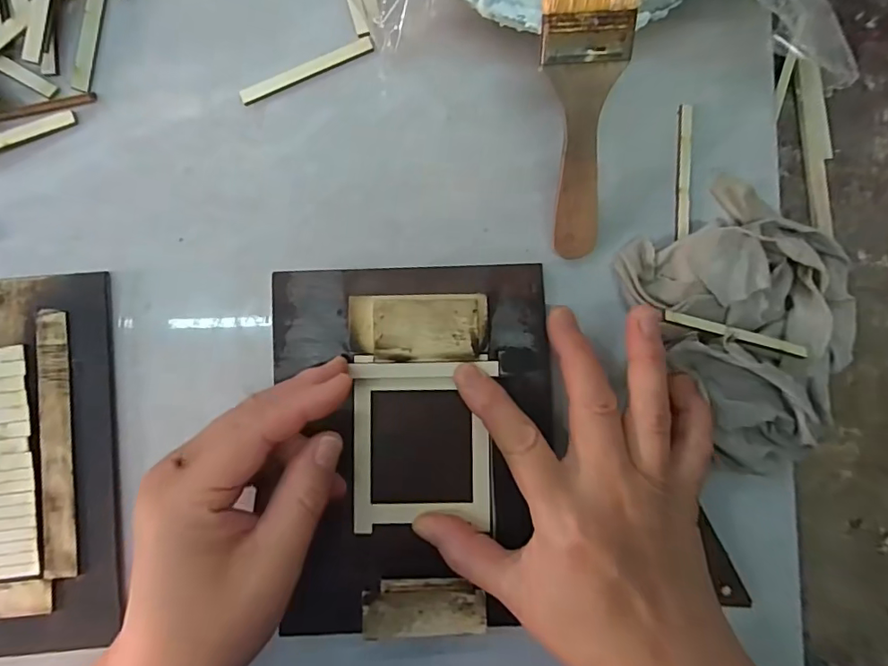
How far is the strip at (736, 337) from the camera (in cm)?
26.5
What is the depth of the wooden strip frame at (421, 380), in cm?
26.5
